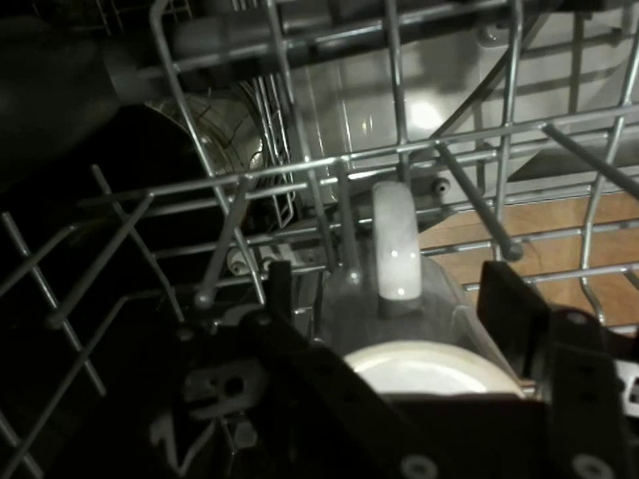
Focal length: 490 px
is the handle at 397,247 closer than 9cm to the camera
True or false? False.
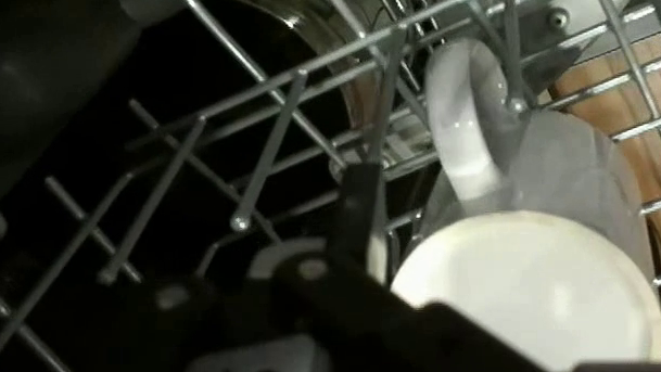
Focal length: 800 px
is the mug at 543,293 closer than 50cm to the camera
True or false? True.
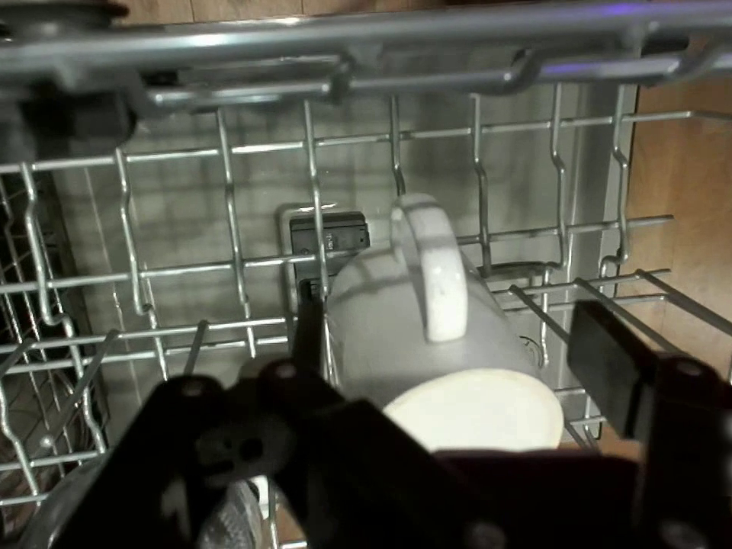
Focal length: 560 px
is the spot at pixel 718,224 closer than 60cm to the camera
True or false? False.
